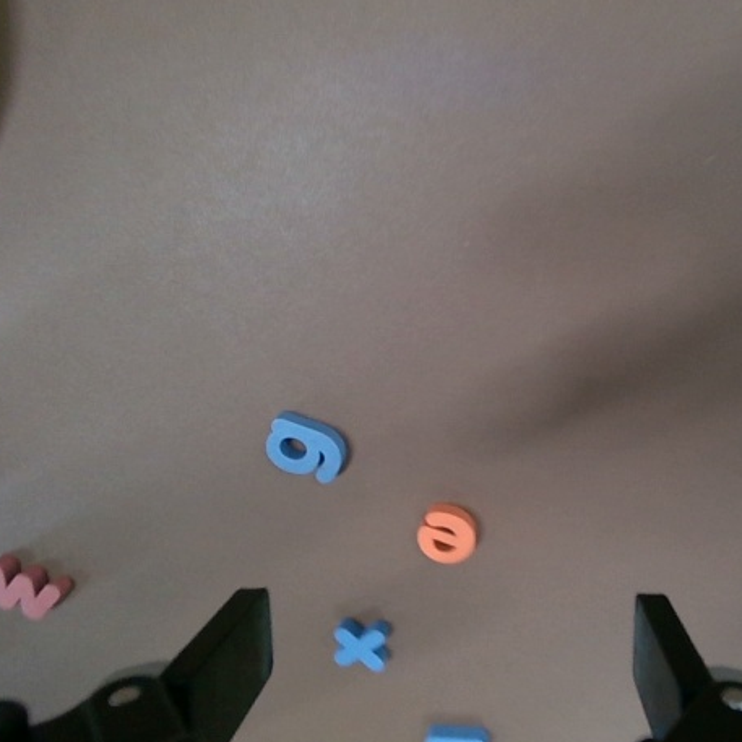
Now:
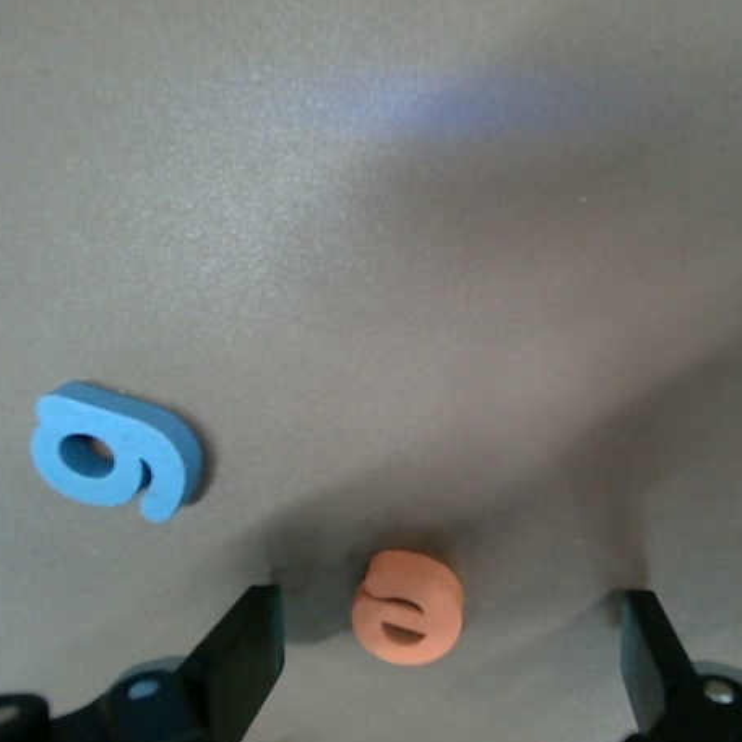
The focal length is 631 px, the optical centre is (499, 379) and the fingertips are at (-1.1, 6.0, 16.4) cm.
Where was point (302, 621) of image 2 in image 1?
[392, 536]
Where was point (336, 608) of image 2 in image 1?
[409, 530]
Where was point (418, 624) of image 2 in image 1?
[452, 541]
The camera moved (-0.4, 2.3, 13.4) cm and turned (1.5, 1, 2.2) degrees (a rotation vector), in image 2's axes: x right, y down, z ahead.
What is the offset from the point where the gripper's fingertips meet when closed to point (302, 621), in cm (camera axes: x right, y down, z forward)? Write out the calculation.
In image 1: (392, 536)
Lens distortion: small
With the camera's turn undone = (392, 536) rotated by (-1.5, -1, -2.2) degrees = (386, 558)
Disparity in x = 386 - 302 = 84 px
Pixels from centre = 386 - 499 = -113 px
Depth = (focal length · move right - pixels from centre · move ahead) / disparity = (631 · (-0.4) - (-113) · 13.4) / 84 = (-252.4 - (-1514.2)) / 84 = 1261.8 / 84 = 15.0 cm
Right of the camera = (x - centre x) · depth / focal length = (302 - 499) · 15.0 / 631 = -4.7 cm
Down from the camera = (y - centre y) · depth / focal length = (621 - 379) · 15.0 / 631 = 5.8 cm
Offset = (right, down, depth) - fingertips = (-4.7, 5.8, 15.0) - (-1.1, 6.0, 16.4) = (-3.6, -0.2, -1.4) cm
Between the fingers? maybe
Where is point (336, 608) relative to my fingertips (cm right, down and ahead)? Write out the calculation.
In image 1: (409, 530)
Lens distortion: small
With the camera's turn undone = (409, 530) rotated by (-1.5, -1, -2.2) degrees = (403, 552)
Disparity in x = 403 - 336 = 67 px
Pixels from centre = 403 - 499 = -96 px
Depth = (focal length · move right - pixels from centre · move ahead) / disparity = (631 · (-0.4) - (-96) · 13.4) / 67 = (-252.4 - (-1286.4)) / 67 = 1034 / 67 = 15.4 cm
Right of the camera = (x - centre x) · depth / focal length = (336 - 499) · 15.4 / 631 = -4.0 cm
Down from the camera = (y - centre y) · depth / focal length = (608 - 379) · 15.4 / 631 = 5.6 cm
Offset = (right, down, depth) - fingertips = (-4.0, 5.6, 15.4) - (-1.1, 6.0, 16.4) = (-2.9, -0.4, -1.0) cm
Between the fingers? maybe
